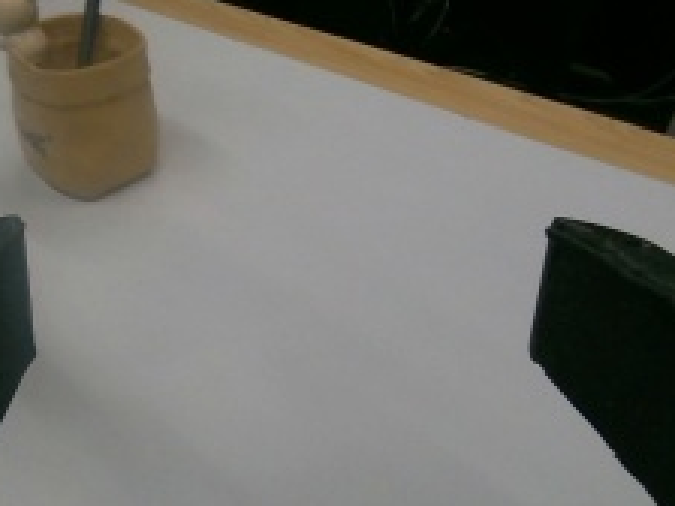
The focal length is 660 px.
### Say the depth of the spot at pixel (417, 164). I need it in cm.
38.6 centimeters

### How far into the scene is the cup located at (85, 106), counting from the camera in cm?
30.0 centimeters

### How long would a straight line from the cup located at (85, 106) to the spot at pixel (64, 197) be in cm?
6.0 centimeters

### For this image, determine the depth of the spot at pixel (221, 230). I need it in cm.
32.5 centimeters

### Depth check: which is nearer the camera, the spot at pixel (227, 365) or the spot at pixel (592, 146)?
the spot at pixel (227, 365)

